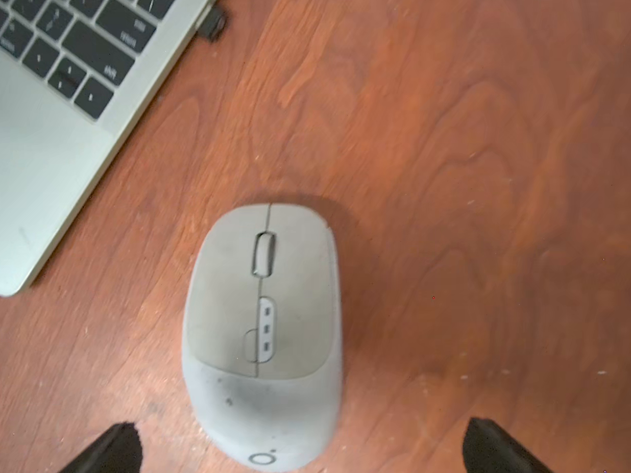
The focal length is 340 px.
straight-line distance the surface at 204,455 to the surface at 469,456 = 12 centimetres
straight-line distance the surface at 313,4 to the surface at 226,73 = 5 centimetres
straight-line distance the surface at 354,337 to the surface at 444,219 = 7 centimetres
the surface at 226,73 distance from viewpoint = 17 centimetres
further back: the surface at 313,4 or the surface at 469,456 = the surface at 313,4
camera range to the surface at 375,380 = 16 centimetres
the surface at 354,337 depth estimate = 16 centimetres
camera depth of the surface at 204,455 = 16 centimetres
